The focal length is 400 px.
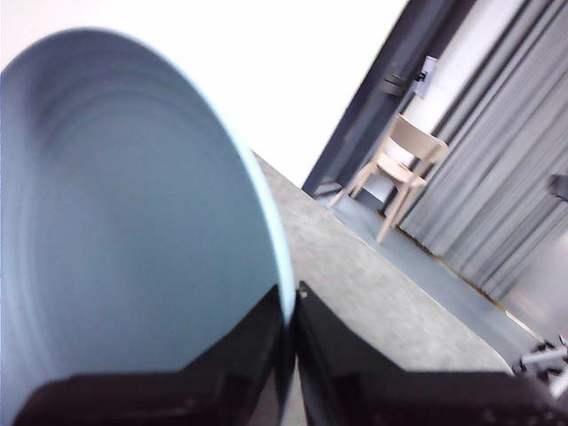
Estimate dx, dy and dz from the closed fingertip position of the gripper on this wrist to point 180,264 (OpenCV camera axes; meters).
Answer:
(-0.045, -0.006, 0.033)

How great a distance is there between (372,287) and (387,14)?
1013mm

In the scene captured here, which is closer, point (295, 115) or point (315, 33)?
point (315, 33)

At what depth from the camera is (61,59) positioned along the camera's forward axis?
0.160 m

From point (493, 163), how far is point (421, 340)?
105.72 inches

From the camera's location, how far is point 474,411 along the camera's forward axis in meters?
0.052

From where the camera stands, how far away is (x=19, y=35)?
520 mm

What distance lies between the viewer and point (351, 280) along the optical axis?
0.692m

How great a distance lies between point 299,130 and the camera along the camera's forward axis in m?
1.293

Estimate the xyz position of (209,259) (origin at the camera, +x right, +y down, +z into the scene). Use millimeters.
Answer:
(-31, 18, 157)

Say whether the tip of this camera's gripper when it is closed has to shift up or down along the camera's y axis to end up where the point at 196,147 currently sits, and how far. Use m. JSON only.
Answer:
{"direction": "up", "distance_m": 0.052}

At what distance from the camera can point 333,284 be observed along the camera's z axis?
65.4 centimetres

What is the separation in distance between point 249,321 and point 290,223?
2.134ft

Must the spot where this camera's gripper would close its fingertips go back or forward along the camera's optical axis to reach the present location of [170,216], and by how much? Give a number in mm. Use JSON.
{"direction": "forward", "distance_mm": 32}

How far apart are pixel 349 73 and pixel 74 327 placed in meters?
1.300

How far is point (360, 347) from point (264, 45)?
3.040 feet

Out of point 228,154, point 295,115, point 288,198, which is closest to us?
point 228,154

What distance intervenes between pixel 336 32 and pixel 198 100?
1100 mm

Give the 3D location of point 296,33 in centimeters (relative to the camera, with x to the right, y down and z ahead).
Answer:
(1.5, -43.7, 98.0)

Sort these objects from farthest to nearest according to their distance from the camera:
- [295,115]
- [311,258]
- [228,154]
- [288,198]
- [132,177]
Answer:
1. [295,115]
2. [288,198]
3. [311,258]
4. [132,177]
5. [228,154]

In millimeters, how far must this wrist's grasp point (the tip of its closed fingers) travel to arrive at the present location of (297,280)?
483

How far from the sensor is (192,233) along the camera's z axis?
16.0 centimetres

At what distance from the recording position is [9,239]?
0.628 ft

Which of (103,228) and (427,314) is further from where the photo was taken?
(427,314)

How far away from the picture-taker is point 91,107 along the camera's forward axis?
0.556ft

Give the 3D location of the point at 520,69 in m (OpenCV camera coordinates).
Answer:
(1.543, -0.969, 2.721)
